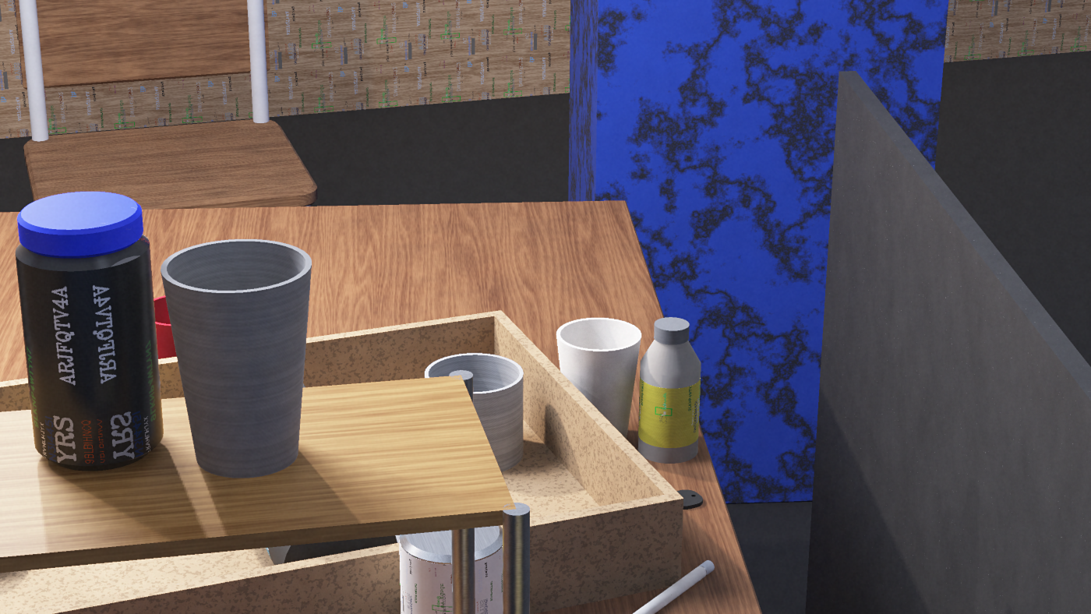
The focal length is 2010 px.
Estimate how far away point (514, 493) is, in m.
1.69
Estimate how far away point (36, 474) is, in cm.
102.9
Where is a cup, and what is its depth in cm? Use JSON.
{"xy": [241, 350], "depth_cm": 99.1}
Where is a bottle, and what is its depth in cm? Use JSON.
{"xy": [669, 395], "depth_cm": 172.1}
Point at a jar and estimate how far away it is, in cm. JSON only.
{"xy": [89, 329], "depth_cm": 99.7}
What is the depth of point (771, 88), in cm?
294.6
